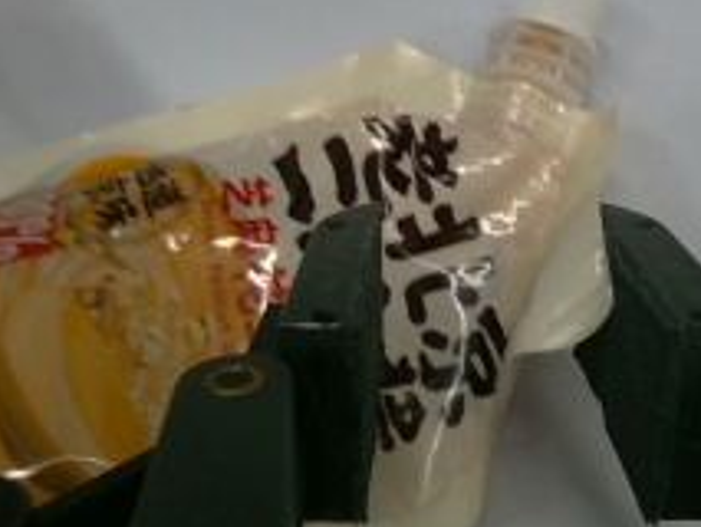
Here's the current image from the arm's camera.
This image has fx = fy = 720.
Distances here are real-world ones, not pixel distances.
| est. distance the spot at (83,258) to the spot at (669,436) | 9.6 cm |
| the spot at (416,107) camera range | 13.7 cm |
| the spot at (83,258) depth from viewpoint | 12.6 cm |
